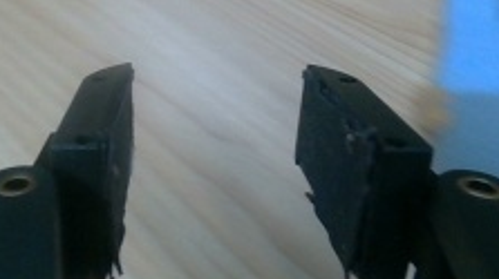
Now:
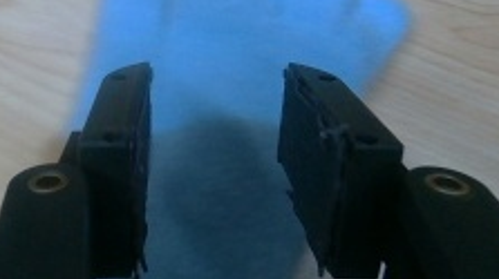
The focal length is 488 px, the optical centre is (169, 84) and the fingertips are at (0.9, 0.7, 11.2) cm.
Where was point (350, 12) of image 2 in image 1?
out of view
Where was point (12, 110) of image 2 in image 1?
[385, 67]
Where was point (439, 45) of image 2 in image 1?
out of view
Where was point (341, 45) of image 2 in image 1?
out of view
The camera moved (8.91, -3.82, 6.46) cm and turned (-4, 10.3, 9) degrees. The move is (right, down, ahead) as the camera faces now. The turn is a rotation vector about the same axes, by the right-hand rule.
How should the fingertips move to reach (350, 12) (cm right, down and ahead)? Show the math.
Match in image 1: out of view, so can't triangulate
Estimated depth ≈ 13.8 cm
Right of the camera = (x − centre x) × depth / focal length = (350 − 169) × 13.8 / 488 = 5.1 cm
Down from the camera = (y − centre y) × depth / focal length = (12 − 84) × 13.8 / 488 = -2.0 cm
From the fingertips = (right, down, depth) − fingertips = (5.1, -2.0, 13.8) − (0.9, 0.7, 11.2) = (4.2, -2.7, 2.6) cm
Is that point where the fingertips would close? no
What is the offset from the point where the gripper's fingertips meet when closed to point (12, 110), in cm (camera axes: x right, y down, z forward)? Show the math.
Match in image 1: (385, 67)
Lens distortion: small
Corrected for the turn = (385, 67) rotated by (4, -10.3, -9) degrees = (281, 10)
Shift in x = 281 − 12 = 269 px
Pixels from centre = 281 − 169 = 112 px
Depth = (focal length × move right − pixels from centre × move ahead) / shift = (488 × 8.91 − 112 × 6.46) / 269 = (4348.08 − 723.52) / 269 = 3624.56 / 269 = 13.5 cm
Right of the camera = (x − centre x) × depth / focal length = (12 − 169) × 13.5 / 488 = -4.3 cm
Down from the camera = (y − centre y) × depth / focal length = (110 − 84) × 13.5 / 488 = 0.7 cm
From the fingertips = (right, down, depth) − fingertips = (-4.3, 0.7, 13.5) − (0.9, 0.7, 11.2) = (-5.2, 0.0, 2.3) cm
Is that point where the fingertips would close? no
